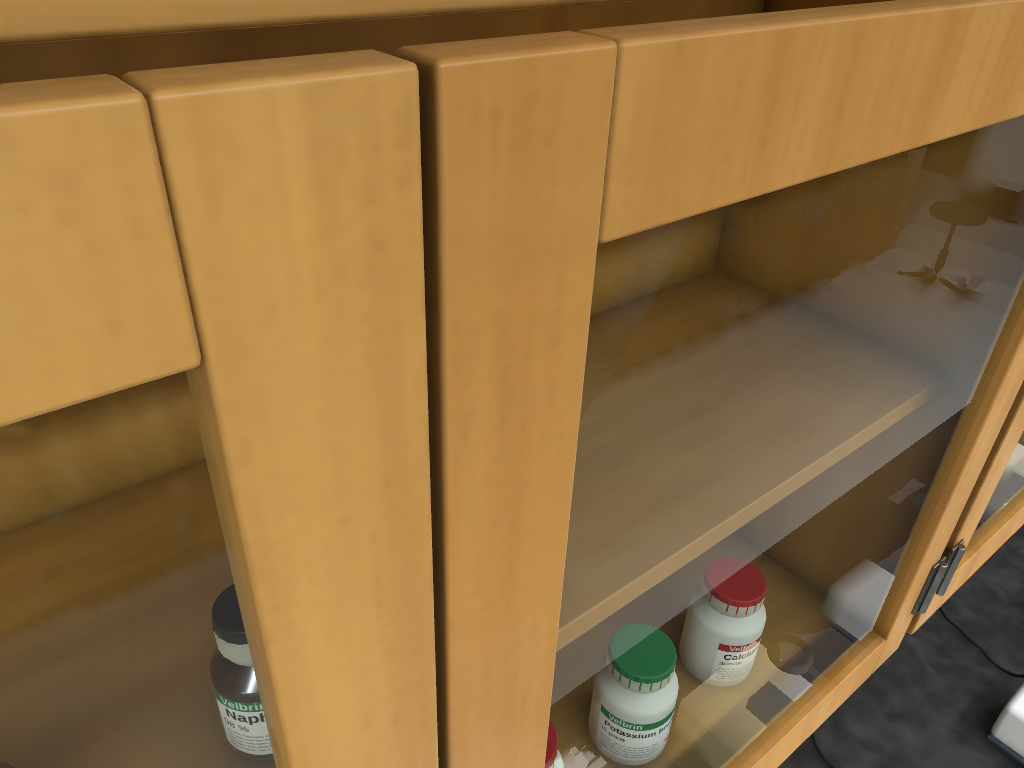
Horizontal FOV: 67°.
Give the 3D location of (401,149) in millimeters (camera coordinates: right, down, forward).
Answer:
(-24, -51, 166)

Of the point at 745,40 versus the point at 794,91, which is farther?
the point at 794,91

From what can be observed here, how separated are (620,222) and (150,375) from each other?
132 mm

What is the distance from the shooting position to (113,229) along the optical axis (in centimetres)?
13.7

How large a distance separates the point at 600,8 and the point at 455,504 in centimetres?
47.7

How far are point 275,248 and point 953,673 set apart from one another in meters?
1.743

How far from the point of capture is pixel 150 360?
0.497ft

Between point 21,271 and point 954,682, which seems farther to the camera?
point 954,682

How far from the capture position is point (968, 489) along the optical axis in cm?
68.0

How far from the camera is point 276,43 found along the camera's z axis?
17.38 inches

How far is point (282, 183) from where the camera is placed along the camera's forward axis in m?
0.153

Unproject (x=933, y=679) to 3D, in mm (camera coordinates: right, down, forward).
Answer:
(821, 576, 1502)

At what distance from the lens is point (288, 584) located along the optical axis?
0.666ft

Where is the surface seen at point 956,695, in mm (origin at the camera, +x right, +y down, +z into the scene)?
(849, 595, 1474)

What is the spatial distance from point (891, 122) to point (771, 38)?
3.85 inches

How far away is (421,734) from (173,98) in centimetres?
23.0

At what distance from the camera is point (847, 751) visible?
1.369 metres

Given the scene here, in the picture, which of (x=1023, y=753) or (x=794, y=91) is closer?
(x=794, y=91)

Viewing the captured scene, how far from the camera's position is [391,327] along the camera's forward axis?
0.611ft

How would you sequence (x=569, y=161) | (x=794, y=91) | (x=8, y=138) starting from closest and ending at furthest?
(x=8, y=138)
(x=569, y=161)
(x=794, y=91)

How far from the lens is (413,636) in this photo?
0.817ft

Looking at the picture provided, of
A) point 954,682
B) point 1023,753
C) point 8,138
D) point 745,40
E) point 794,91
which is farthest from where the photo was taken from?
point 954,682
